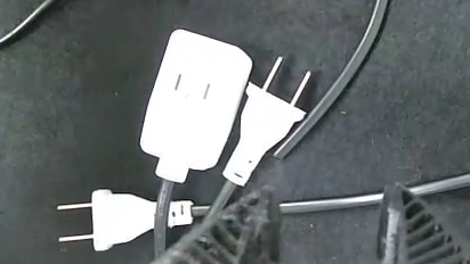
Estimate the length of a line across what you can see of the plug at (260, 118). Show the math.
Real size ≈ 2.0 cm
Endpoints: (244, 104), (282, 138)
Apparent size = √((282 − 244)² + (138 − 104)²) = 51 px
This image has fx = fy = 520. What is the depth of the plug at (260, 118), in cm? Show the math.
Distance from the camera = focal length × real size / apparent size = 520 × 2.0 / 51 = 20.4 cm
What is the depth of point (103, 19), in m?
0.22
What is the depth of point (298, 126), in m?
0.20
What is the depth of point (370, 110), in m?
0.20
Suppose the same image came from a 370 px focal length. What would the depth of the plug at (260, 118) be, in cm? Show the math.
Distance from the camera = focal length × real size / apparent size = 370 × 2.0 / 51 = 14.5 cm
